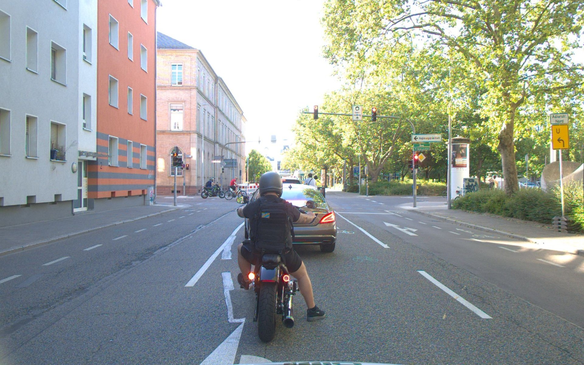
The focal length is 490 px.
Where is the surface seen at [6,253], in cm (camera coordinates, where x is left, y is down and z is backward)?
(631, 154, -1067)

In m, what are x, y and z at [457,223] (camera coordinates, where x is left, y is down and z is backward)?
(-6.48, 1.67, -19.80)

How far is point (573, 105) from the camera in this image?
20679 millimetres

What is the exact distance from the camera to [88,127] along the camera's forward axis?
2127 centimetres

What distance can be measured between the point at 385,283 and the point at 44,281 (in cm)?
538

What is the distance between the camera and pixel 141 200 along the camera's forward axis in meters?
28.8

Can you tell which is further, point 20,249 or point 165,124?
point 165,124

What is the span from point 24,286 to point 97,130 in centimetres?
1560

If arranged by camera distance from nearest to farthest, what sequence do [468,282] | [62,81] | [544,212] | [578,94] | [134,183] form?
[468,282], [544,212], [62,81], [578,94], [134,183]

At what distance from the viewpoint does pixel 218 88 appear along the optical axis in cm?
6078

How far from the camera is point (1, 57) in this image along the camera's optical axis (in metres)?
14.8

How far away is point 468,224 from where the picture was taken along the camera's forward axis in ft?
61.7

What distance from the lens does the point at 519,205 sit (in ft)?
61.2

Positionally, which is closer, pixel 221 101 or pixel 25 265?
pixel 25 265

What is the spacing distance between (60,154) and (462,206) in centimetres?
1873

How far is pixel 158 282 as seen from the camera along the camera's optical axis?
7.58 m

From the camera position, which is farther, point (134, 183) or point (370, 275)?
point (134, 183)

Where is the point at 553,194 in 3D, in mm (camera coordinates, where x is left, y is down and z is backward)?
(-8596, 475, -16457)

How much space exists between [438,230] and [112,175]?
50.6 ft

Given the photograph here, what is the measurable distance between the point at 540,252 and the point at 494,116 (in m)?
11.1

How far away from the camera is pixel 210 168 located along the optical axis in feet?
188

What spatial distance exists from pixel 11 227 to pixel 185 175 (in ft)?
109

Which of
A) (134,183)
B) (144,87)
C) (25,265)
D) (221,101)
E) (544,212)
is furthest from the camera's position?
(221,101)
